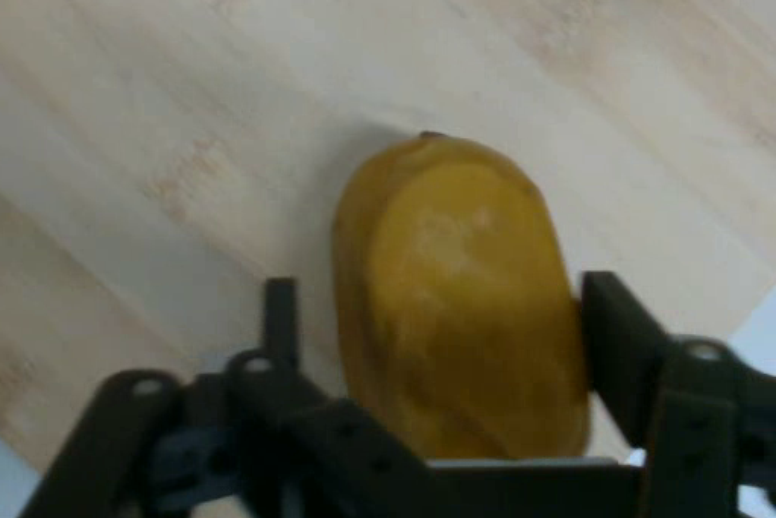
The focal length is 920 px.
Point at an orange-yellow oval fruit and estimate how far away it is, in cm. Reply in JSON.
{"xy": [456, 289], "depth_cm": 18.5}
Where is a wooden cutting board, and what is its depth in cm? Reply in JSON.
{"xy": [108, 76], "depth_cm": 23.0}
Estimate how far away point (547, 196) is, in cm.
23.6
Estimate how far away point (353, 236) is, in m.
0.20
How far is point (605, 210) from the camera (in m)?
0.24
